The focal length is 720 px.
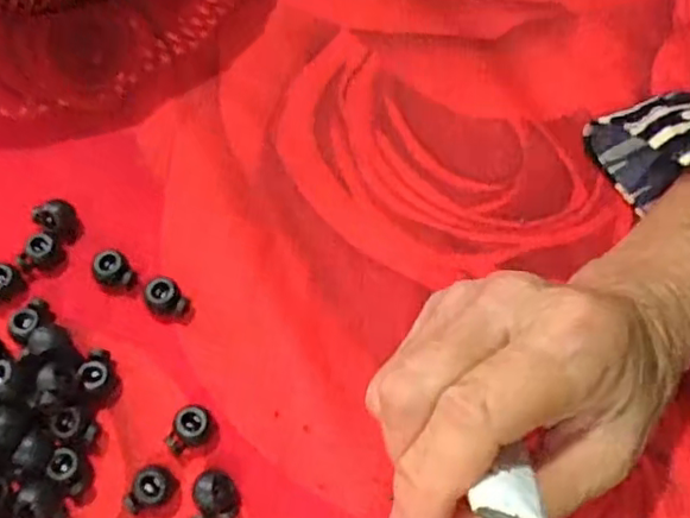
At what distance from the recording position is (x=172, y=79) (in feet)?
1.169

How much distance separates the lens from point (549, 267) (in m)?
0.322

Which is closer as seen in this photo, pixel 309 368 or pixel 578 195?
pixel 309 368

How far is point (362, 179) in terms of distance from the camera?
337mm

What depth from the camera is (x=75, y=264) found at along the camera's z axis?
306 millimetres

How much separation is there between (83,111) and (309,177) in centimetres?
11.5

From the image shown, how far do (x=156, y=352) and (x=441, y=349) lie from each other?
139mm

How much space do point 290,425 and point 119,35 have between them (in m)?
0.222

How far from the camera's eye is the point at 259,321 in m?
0.302

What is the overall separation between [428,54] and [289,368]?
0.177m

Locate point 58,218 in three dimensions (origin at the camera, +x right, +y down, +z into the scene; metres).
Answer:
(-0.123, -0.018, 0.303)

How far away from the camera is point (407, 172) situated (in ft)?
1.118

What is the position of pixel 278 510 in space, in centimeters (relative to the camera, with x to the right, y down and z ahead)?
(-2.5, 9.3, 26.5)

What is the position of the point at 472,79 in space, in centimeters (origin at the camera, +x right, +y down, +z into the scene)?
(6.4, -9.1, 36.8)

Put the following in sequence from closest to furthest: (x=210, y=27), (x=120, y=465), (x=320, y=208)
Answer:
(x=120, y=465) → (x=320, y=208) → (x=210, y=27)

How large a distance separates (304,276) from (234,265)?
0.101 ft

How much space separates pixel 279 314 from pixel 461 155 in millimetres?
120

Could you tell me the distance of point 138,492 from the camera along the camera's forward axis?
0.260 meters

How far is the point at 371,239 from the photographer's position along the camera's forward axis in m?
0.322

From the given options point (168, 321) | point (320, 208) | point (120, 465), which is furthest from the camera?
point (320, 208)

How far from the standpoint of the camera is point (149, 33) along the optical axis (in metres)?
0.366

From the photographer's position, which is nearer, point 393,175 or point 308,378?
point 308,378

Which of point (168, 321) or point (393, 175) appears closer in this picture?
point (168, 321)
